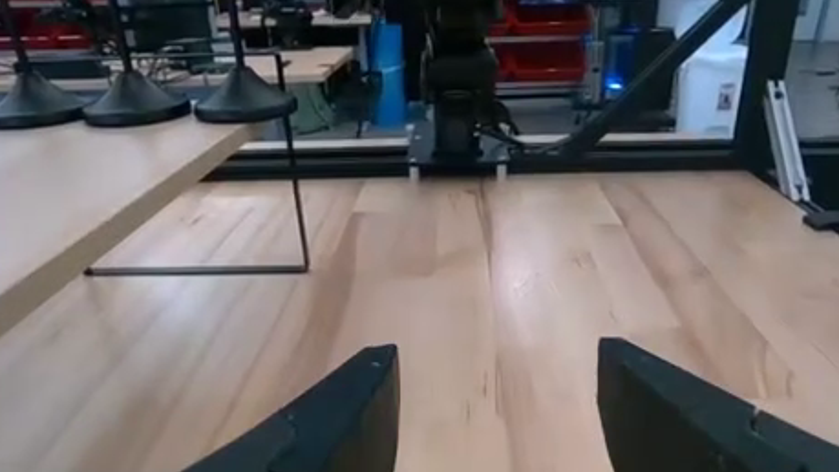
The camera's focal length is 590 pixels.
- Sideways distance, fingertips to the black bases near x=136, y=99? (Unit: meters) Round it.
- 0.22 m left.
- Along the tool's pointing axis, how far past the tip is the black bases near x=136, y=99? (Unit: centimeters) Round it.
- ~30 cm.
